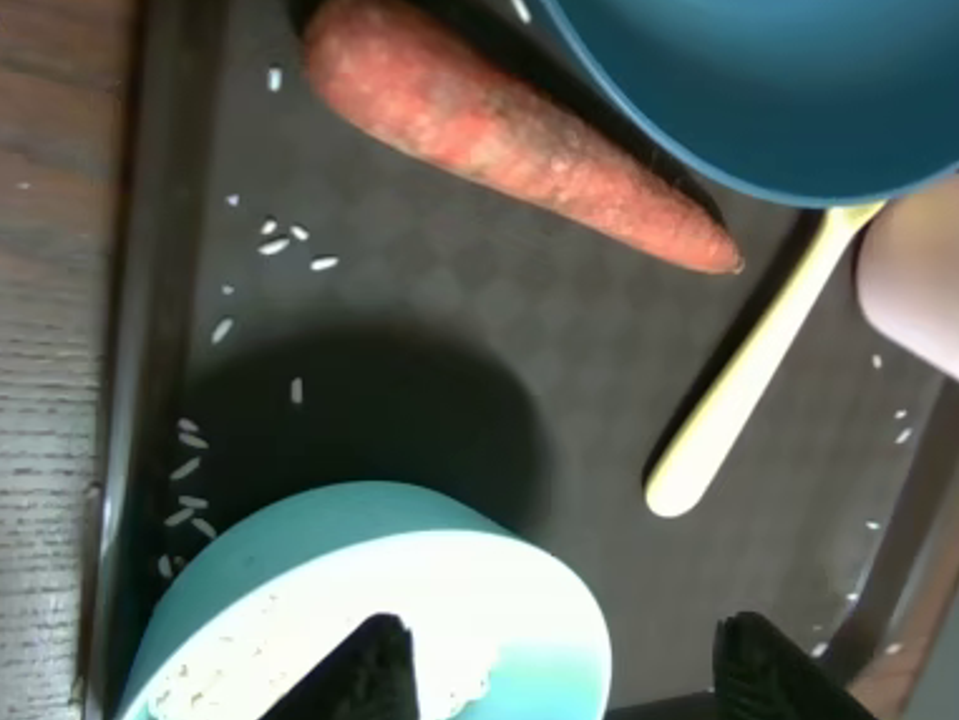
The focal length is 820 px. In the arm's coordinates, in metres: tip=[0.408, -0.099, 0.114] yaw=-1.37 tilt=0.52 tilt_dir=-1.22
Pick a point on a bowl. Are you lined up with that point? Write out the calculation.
Bowl: at (376, 537)
Where the gripper would land: (304, 342)
Offset right in the image: about 0.001 m
Offset up in the image: about -0.029 m
Image right, in the arm's axes = (cos(yaw), sin(yaw)) = (cos(-1.37), sin(-1.37)) = (0.199, -0.980)
Image up, in the arm's axes = (-sin(yaw), cos(yaw)) = (0.980, 0.199)
Move = offset right * image right + offset up * image up = 0.001 * (0.199, -0.980) + (-0.029) * (0.980, 0.199) = (-0.028, -0.007) m
New position = tip + move = (0.408, -0.099) + (-0.028, -0.007) = (0.380, -0.106) m
Distance to move = sqrt((-0.028)^2 + (-0.007)^2) = 0.029 m
Lined up (within 0.02 m)? 0.029 >= 0.02, so no
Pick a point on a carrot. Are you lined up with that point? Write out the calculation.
Carrot: at (396, 74)
Where the gripper would land: (304, 342)
Offset right in the image: about 0.018 m
Offset up in the image: about 0.061 m
Image right, in the arm's axes = (cos(yaw), sin(yaw)) = (cos(-1.37), sin(-1.37)) = (0.199, -0.980)
Image up, in the arm's axes = (-sin(yaw), cos(yaw)) = (0.980, 0.199)
Move = offset right * image right + offset up * image up = 0.018 * (0.199, -0.980) + 0.061 * (0.980, 0.199) = (0.063, -0.006) m
New position = tip + move = (0.408, -0.099) + (0.063, -0.006) = (0.471, -0.105) m
Distance to move = sqrt(0.063^2 + (-0.006)^2) = 0.063 m
Lined up (within 0.02 m)? 0.063 >= 0.02, so no
